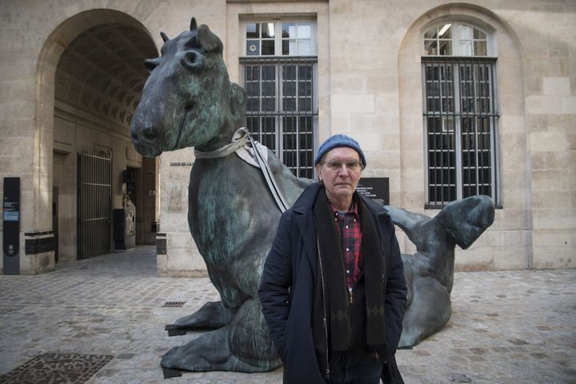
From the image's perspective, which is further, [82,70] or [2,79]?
[82,70]

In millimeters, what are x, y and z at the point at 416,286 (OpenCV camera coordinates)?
(1390, 1026, 4148)

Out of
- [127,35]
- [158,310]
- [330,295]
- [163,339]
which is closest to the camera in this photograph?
[330,295]

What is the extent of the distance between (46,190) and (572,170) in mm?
12253

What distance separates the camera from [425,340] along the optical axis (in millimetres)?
4125

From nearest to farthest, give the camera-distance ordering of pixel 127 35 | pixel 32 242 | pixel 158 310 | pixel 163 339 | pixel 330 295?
pixel 330 295 < pixel 163 339 < pixel 158 310 < pixel 32 242 < pixel 127 35

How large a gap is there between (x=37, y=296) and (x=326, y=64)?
735 centimetres

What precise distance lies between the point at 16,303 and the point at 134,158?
9.92 meters

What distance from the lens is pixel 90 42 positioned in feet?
34.9

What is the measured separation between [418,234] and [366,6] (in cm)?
637

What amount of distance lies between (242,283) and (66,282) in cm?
651

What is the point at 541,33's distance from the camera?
8828mm

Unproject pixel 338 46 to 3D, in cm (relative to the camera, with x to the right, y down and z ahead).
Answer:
(115, -327, 864)

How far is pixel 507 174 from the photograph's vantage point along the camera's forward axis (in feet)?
29.1

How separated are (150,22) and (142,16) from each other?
22 cm

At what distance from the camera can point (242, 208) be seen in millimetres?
2982

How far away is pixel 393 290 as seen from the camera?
6.08 feet

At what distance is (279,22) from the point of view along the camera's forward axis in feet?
30.0

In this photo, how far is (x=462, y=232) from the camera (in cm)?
404

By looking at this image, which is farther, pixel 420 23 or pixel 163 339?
pixel 420 23

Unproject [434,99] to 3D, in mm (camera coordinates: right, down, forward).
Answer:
(3492, -2210, 9164)

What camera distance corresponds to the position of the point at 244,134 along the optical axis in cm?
313

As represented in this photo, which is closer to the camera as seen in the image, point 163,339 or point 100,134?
point 163,339
